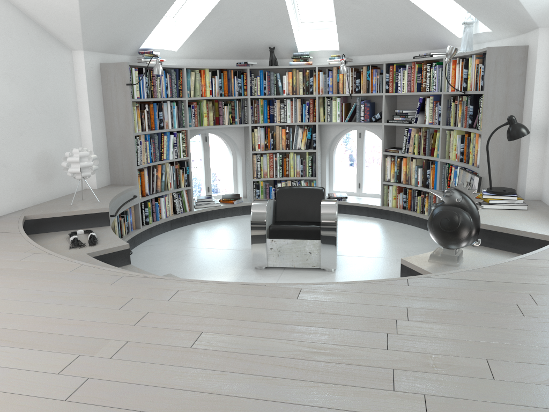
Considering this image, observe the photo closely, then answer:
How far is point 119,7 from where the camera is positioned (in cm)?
460

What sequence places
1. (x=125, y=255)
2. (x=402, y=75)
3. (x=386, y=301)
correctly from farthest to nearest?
(x=402, y=75)
(x=125, y=255)
(x=386, y=301)

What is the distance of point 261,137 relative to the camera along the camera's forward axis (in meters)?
6.66

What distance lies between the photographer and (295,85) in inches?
258

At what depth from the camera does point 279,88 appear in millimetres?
6567

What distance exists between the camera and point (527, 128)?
393 centimetres

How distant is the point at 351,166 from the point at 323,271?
25362 mm

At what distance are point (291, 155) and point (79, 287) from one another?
4.54m

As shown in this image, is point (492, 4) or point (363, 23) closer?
point (492, 4)

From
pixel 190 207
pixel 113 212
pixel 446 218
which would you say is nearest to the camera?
pixel 446 218

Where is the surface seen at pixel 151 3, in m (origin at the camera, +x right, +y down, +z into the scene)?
(-1.27, -1.94, 4.91)

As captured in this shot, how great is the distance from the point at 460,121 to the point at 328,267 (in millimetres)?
2212

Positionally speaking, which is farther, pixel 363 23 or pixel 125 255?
pixel 363 23

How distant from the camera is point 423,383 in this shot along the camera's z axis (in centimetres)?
162

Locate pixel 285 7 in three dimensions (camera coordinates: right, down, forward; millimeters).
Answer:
(135, -2267, 5844)

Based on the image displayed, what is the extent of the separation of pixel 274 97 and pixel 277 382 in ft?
17.4

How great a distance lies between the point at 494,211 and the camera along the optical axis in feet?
12.7

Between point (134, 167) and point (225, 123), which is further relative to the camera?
point (225, 123)

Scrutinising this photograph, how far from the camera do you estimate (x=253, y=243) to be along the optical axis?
15.0 feet

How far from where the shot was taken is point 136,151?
5.45 m

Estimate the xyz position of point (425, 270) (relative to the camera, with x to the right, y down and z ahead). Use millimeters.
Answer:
(991, 516, 3110)

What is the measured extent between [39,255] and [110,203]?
1.59 m

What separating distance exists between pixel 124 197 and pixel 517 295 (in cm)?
401
